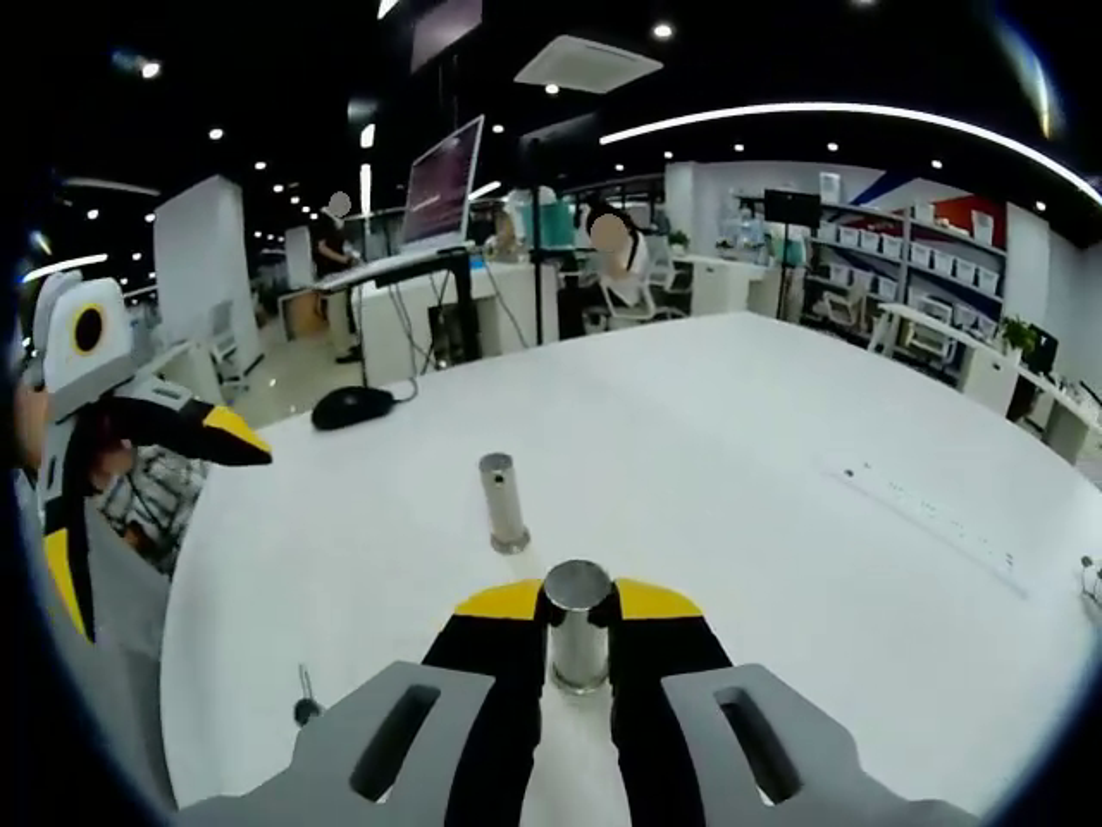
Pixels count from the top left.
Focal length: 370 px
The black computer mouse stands 33 mm high.
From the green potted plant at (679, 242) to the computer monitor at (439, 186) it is 3855 mm.
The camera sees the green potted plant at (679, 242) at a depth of 3725 mm.
